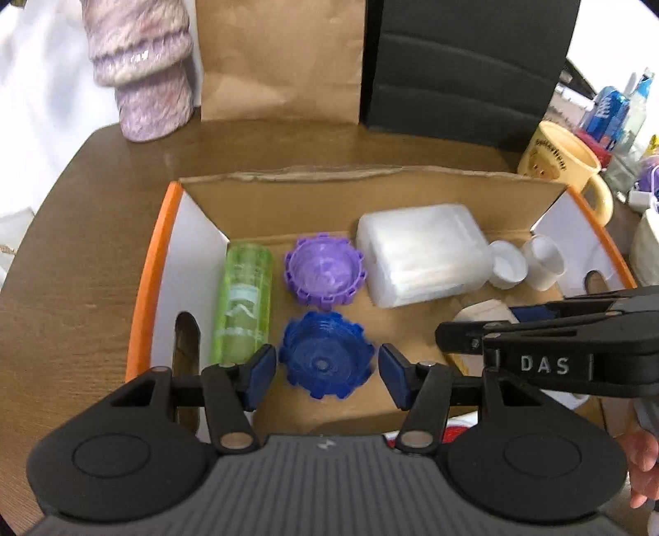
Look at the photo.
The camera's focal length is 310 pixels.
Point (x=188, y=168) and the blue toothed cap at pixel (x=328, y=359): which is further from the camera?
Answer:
Probably point (x=188, y=168).
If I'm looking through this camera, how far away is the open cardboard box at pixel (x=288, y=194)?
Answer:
Its depth is about 19.9 cm.
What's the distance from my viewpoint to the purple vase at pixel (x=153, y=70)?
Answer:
Looks like 24.4 cm.
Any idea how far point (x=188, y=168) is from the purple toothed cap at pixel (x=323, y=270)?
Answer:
The distance is about 20.7 cm.
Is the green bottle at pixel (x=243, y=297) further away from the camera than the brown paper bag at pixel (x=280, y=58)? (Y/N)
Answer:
N
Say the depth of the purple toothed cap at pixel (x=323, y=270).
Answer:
Depth: 19.9 cm.
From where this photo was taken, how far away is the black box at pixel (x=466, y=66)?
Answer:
It's roughly 26.9 cm from the lens.
